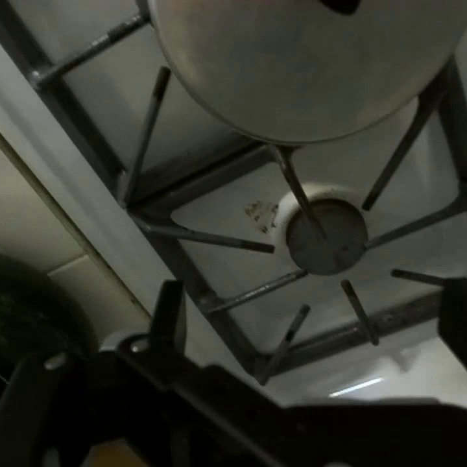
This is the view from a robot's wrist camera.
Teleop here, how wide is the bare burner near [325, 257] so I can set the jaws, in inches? Just about 2.6 in.
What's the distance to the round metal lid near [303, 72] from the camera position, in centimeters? Approximately 22.9 cm.
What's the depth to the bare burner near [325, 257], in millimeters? Approximately 397 mm.
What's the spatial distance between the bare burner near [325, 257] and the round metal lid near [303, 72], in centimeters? I get 19.8 cm.
